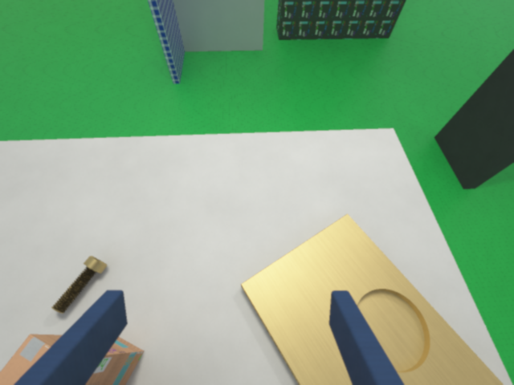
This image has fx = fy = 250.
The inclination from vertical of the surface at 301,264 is 90°.
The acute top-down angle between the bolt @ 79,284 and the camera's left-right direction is 64°.
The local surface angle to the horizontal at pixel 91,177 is 0°.
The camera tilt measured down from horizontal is 59°.
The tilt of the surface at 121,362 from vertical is 0°.
